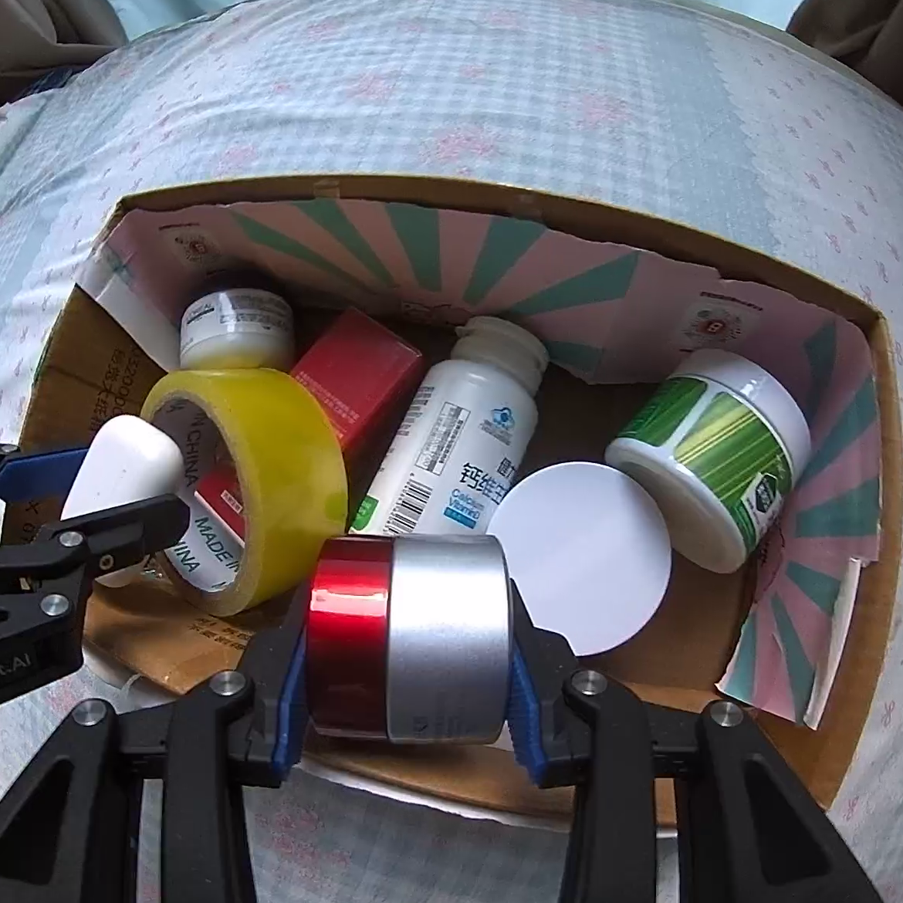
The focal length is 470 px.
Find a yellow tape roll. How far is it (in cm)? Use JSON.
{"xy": [276, 431], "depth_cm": 16.0}
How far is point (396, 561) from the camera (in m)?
0.100
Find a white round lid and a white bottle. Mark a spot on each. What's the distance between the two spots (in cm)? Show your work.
White round lid: at (580, 532), depth ≈ 15.4 cm
White bottle: at (448, 470), depth ≈ 16.3 cm
Offset across the image ≈ 5.0 cm
Depth offset = 16.3 - 15.4 = 0.9 cm
Straight-line distance = √(offset across the image² + depth offset²) = √(5.0² + 0.9²) = 5.1 cm
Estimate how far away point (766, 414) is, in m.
0.122
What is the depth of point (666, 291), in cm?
13.0
